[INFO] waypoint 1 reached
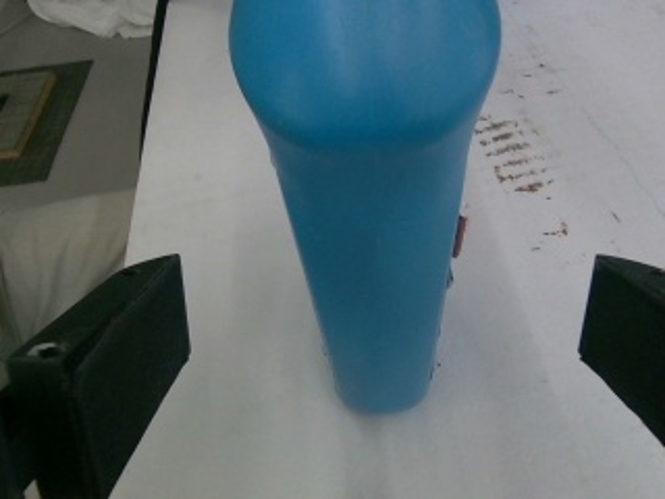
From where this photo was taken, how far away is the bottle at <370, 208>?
Around 3.5 inches

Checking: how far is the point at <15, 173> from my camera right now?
Around 50.5 inches

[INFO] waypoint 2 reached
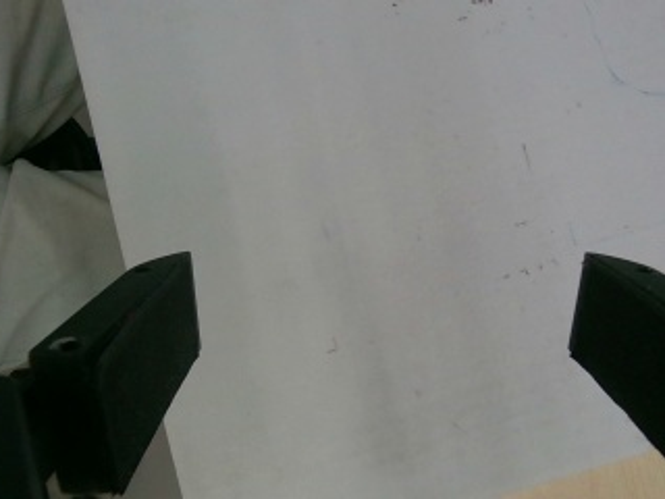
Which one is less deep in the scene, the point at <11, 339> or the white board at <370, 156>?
The white board at <370, 156>

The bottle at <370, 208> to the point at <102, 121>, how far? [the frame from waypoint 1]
Around 59.9 inches

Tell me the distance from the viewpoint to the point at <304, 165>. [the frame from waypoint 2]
Around 10.1 inches

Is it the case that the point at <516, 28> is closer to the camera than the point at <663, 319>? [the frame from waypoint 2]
Nope

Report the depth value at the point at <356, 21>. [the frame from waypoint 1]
Around 2.7 inches

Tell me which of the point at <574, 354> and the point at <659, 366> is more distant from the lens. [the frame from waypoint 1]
The point at <574, 354>

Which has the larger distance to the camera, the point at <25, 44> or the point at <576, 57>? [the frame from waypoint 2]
The point at <25, 44>

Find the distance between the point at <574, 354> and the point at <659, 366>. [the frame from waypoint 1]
Around 5.5 inches

